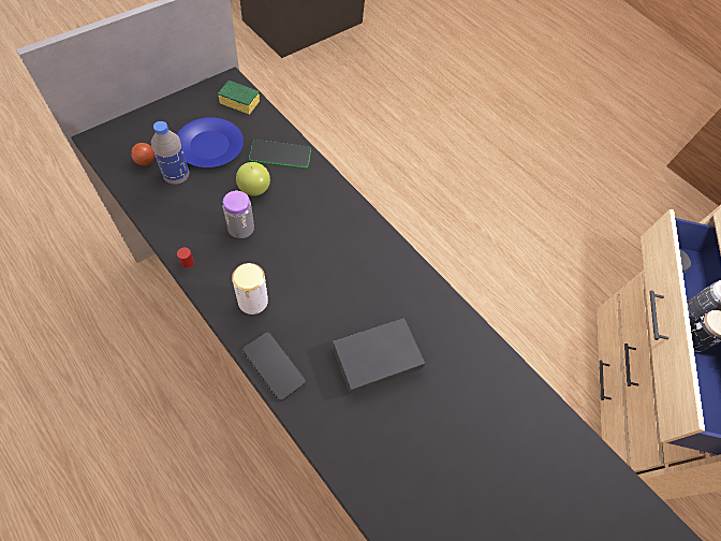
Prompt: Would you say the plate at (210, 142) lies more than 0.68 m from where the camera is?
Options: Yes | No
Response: Yes

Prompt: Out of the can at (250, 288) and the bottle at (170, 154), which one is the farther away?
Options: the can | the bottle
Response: the bottle

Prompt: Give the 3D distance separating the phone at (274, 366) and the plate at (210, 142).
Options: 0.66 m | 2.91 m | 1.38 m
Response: 0.66 m

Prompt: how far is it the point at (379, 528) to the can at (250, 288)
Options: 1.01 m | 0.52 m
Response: 0.52 m

